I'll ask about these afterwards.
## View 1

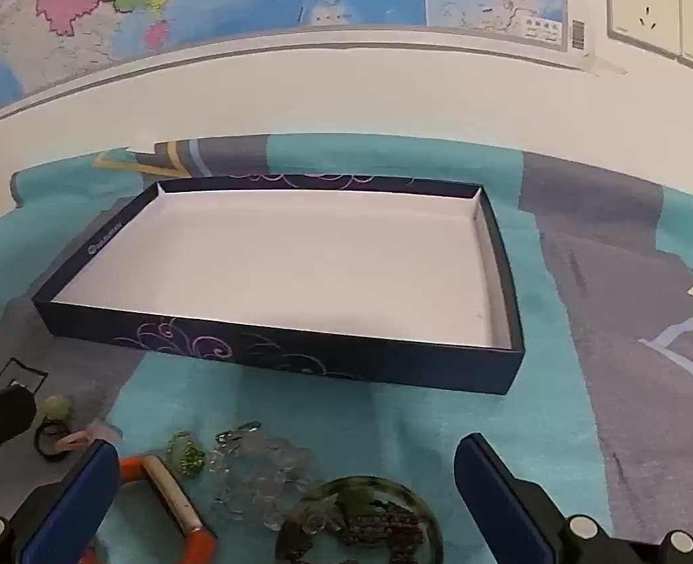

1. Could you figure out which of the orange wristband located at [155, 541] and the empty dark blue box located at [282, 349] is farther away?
Probably the empty dark blue box.
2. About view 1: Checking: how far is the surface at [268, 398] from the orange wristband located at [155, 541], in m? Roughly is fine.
About 0.09 m apart.
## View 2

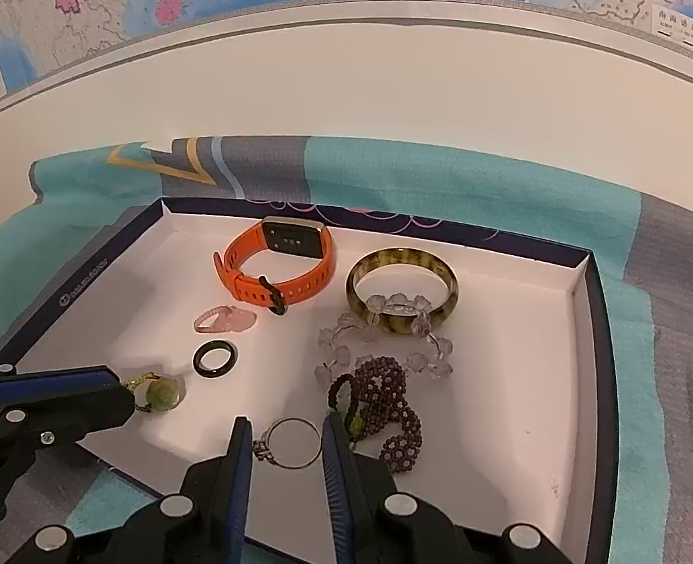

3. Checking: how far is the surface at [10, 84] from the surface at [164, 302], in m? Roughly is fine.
~0.49 m
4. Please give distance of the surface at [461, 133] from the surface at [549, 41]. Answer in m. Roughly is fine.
~0.10 m
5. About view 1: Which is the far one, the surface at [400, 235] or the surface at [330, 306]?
Farther: the surface at [400, 235]
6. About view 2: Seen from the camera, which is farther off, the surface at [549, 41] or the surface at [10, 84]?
The surface at [10, 84] is the more distant one.
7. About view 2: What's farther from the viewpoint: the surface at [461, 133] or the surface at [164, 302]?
My answer is the surface at [461, 133].
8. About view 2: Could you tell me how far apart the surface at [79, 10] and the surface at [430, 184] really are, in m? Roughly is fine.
The distance is about 0.39 m.
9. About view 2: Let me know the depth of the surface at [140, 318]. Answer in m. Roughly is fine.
Close to 0.23 m.
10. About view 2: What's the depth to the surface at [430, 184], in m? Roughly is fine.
Somewhere near 0.29 m.
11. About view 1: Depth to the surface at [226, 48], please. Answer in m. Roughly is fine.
It's about 0.36 m away.
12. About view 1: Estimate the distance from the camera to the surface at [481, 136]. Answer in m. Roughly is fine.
0.37 m or so.
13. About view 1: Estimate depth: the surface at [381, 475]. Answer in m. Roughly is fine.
0.16 m from the camera.
